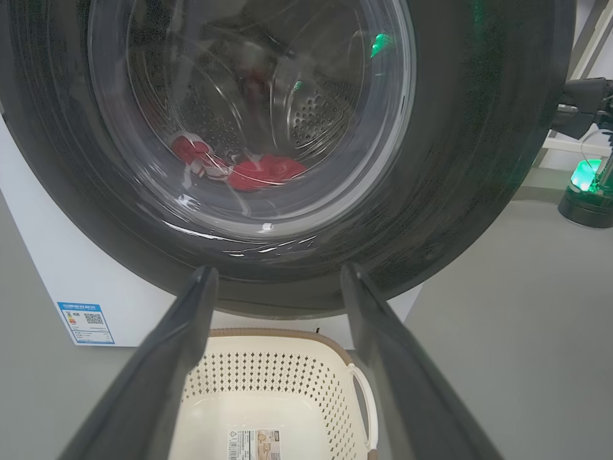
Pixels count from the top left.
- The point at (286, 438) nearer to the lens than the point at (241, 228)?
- no
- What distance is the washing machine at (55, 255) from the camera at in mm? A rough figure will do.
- ~401 millimeters
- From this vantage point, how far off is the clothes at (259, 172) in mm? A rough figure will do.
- ~445 millimeters
